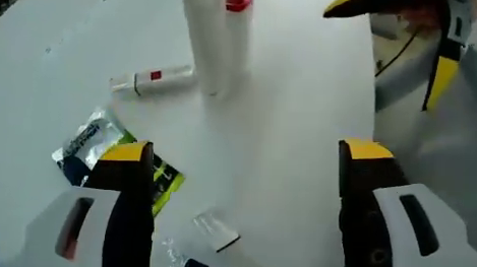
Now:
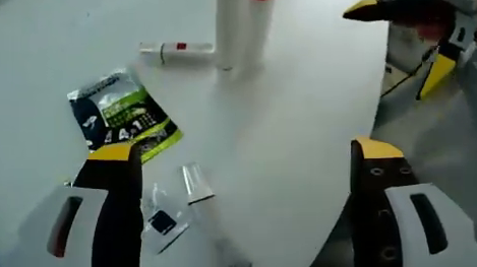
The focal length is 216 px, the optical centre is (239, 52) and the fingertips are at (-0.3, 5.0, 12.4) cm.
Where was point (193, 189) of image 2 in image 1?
[216, 236]
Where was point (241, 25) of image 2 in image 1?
[221, 44]
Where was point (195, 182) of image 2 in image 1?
[217, 229]
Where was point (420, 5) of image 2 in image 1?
out of view
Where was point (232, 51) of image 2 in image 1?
[216, 74]
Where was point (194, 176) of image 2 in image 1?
[213, 223]
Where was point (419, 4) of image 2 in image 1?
out of view
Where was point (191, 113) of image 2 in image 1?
[187, 151]
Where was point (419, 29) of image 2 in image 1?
[405, 14]
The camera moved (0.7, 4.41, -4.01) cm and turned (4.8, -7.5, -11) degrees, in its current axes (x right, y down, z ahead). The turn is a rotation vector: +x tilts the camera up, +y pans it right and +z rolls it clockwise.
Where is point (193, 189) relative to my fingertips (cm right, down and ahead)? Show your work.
In image 1: (216, 236)
Lens distortion: too large to triangulate
Depth by eye ~ 17.4 cm
Right of the camera ~ -4.4 cm
Down from the camera ~ 13.2 cm
From the fingertips = (right, down, depth) - fingertips = (-4.4, 13.2, 17.4) - (-0.3, 5.0, 12.4) = (-4.1, 8.2, 5.0) cm
Is that point where the fingertips would close? no
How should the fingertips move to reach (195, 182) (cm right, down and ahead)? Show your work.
In image 1: (217, 229)
Lens distortion: too large to triangulate
Depth by eye ~ 18.3 cm
Right of the camera ~ -4.4 cm
Down from the camera ~ 12.9 cm
From the fingertips = (right, down, depth) - fingertips = (-4.4, 12.9, 18.3) - (-0.3, 5.0, 12.4) = (-4.1, 7.9, 5.9) cm
Is that point where the fingertips would close? no
